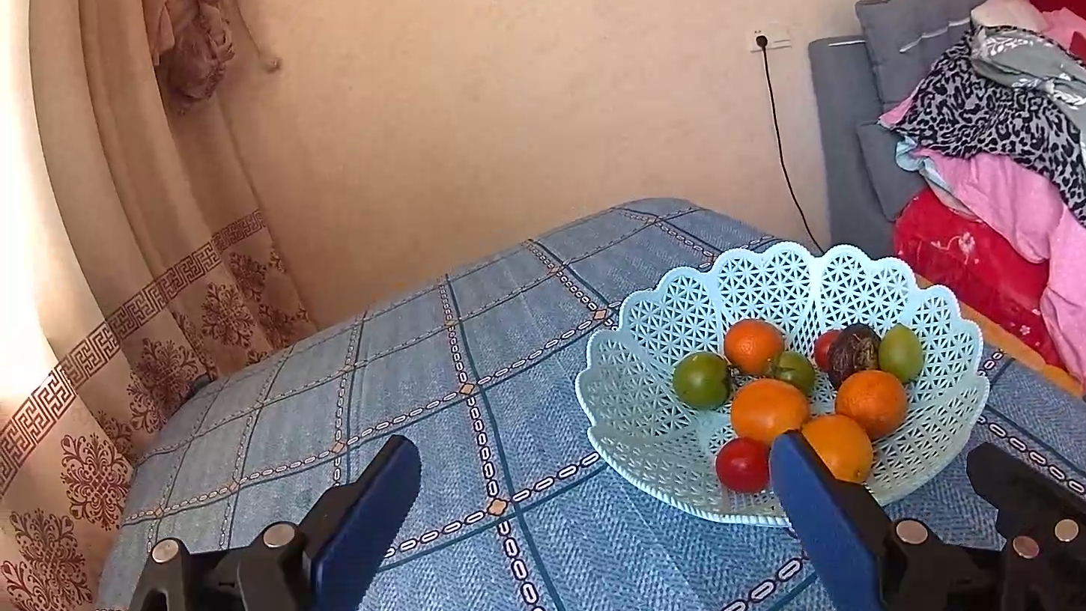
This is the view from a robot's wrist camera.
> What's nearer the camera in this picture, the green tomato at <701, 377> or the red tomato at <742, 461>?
the red tomato
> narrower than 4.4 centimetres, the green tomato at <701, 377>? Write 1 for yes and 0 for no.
1
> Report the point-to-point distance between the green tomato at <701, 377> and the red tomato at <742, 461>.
approx. 6.2 centimetres
